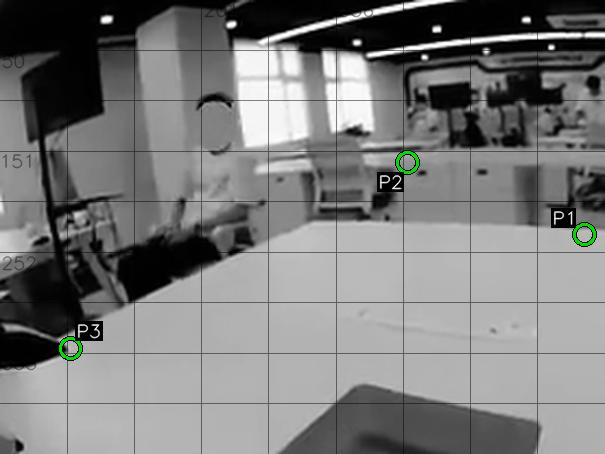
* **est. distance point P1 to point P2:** 200.9 cm
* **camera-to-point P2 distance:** 284.9 cm
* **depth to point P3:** 69.8 cm
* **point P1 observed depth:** 88.5 cm
